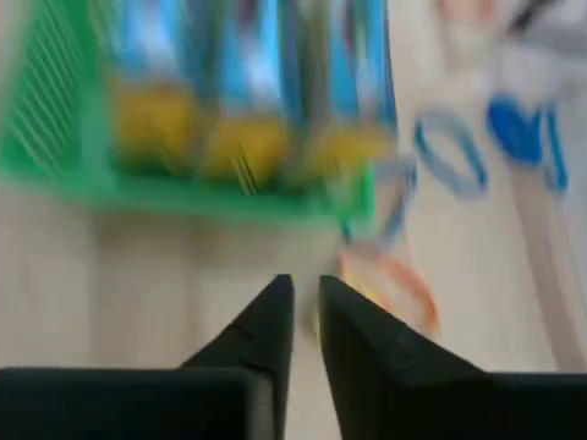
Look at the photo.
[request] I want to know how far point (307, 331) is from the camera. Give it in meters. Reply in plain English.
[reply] The camera is separated from point (307, 331) by 0.215 meters.
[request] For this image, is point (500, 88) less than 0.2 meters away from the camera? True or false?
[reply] false
